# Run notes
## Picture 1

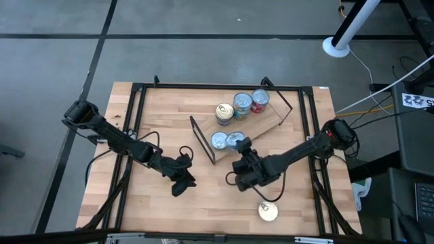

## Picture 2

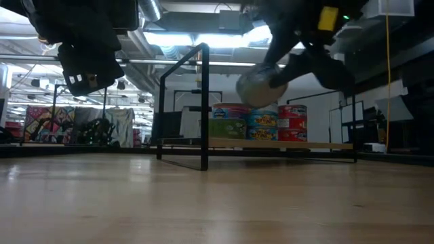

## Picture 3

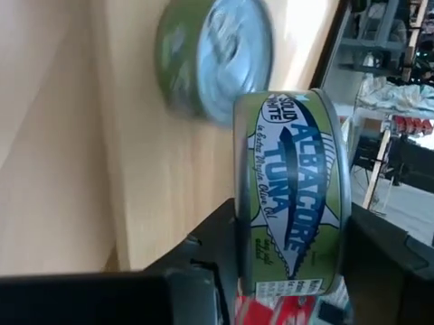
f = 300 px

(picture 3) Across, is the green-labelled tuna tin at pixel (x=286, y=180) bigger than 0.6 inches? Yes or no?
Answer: Yes.
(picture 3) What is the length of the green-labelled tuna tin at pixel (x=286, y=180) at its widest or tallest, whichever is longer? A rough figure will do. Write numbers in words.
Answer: Three inches.
